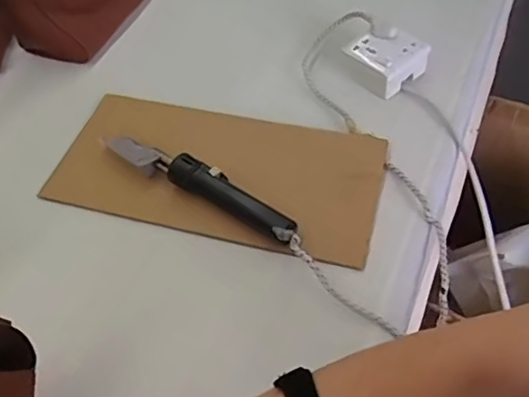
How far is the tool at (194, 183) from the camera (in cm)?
64.9
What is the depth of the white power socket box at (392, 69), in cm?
77.3
